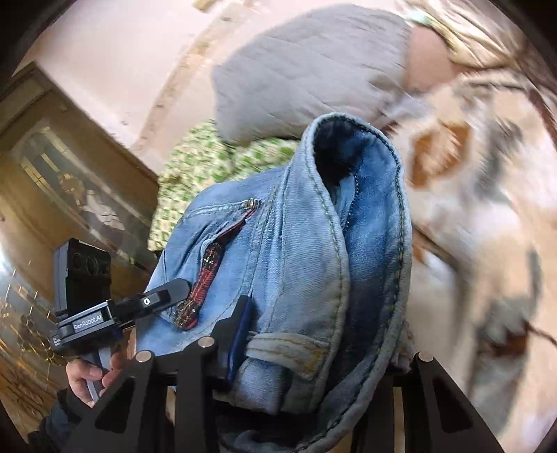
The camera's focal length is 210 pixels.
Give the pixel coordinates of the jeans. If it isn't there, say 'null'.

(296, 244)

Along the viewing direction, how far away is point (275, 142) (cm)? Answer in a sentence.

It's 47.5 centimeters away.

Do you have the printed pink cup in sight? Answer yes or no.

no

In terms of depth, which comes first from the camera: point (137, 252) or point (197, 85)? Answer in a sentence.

The closer one is point (197, 85).

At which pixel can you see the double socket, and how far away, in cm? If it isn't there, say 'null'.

null

